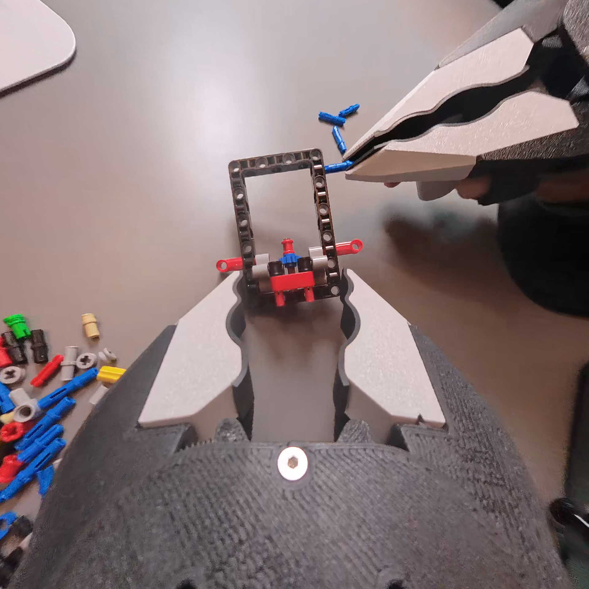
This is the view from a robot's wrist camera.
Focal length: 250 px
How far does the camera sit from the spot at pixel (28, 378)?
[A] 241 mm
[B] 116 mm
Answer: B
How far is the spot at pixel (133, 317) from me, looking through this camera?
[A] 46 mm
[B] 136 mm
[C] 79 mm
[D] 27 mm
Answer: B
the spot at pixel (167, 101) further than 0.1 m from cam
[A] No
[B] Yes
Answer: B
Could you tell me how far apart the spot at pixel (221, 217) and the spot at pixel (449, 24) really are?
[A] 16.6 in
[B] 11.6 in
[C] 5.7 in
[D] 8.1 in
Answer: A
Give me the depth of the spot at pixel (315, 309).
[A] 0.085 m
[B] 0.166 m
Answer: B
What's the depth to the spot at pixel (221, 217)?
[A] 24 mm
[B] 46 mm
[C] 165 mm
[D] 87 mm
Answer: C
